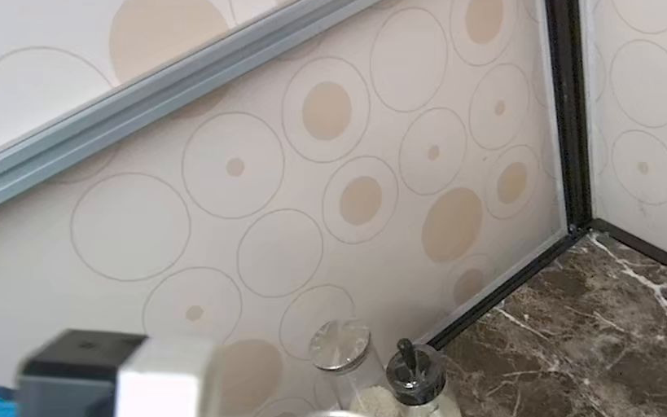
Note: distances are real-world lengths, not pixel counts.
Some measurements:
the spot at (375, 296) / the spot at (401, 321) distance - 69mm
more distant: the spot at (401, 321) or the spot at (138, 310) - the spot at (401, 321)
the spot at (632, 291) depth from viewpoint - 666mm
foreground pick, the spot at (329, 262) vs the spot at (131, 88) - the spot at (131, 88)
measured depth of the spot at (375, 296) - 727mm
